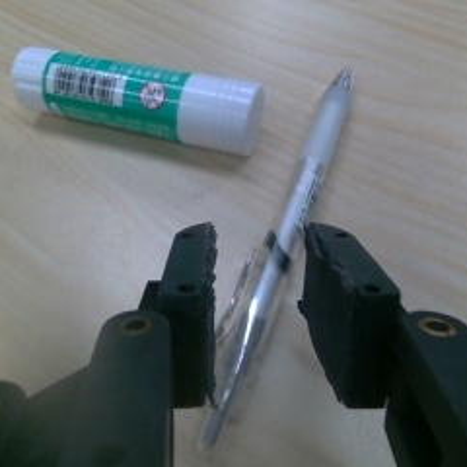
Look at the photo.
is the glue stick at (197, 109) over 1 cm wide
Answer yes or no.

Yes

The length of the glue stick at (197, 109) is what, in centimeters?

9.7 cm

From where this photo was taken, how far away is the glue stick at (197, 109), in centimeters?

14.5 cm

